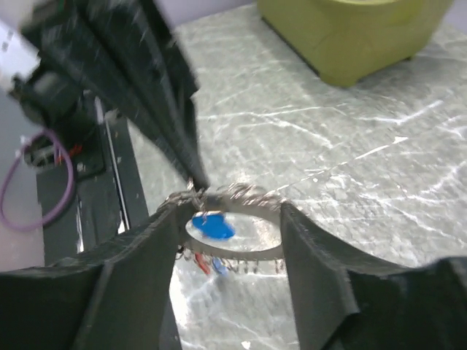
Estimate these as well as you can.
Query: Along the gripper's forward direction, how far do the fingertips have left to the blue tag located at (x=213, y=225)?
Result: 0.022 meters.
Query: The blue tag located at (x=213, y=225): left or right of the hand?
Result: Left.
